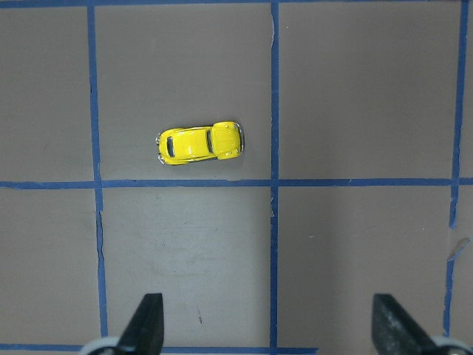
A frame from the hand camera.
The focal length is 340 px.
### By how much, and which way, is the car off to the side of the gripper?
Around 0.035 meters to the left.

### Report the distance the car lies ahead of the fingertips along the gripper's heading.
About 0.279 meters along the axis.

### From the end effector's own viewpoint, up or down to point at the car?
Needs to go up.

